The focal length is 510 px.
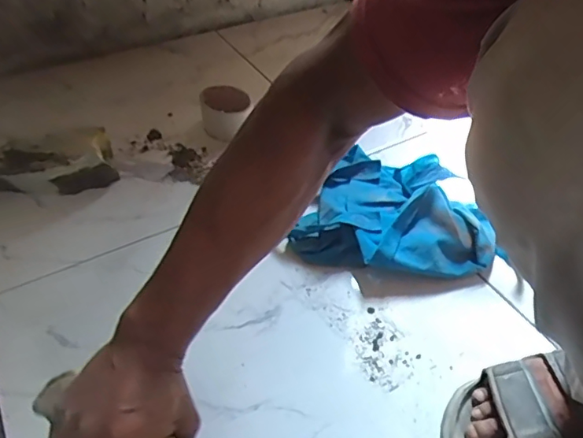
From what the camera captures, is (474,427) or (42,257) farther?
(42,257)

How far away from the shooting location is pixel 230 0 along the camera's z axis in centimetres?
103.6

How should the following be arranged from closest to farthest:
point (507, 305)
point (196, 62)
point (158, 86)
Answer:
point (507, 305), point (158, 86), point (196, 62)

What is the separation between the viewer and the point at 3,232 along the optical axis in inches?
25.26

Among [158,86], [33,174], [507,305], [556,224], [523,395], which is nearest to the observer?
[556,224]

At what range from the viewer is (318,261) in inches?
23.87

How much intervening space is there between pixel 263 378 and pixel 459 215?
1.006 feet

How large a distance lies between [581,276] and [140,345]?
29.9 cm

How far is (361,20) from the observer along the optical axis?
1.021 feet

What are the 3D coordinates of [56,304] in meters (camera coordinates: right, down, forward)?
(-0.252, 0.092, 0.572)

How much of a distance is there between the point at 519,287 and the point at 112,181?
0.538 metres

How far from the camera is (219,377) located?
51.1 cm

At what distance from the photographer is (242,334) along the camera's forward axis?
54.3 centimetres

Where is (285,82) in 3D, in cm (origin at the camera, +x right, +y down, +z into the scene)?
(-0.4, -9.3, 35.2)

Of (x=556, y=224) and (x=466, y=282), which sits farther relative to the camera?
(x=466, y=282)

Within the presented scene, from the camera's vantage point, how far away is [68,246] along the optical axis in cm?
62.3

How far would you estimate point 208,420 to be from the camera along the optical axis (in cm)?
48.1

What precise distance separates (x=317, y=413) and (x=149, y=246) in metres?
0.288

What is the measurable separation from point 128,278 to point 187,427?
0.275 metres

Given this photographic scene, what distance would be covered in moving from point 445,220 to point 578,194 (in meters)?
0.441

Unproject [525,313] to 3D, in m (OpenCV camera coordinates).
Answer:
(0.271, 0.109, 0.577)

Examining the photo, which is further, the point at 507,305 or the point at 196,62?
the point at 196,62

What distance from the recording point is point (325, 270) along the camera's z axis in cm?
60.4
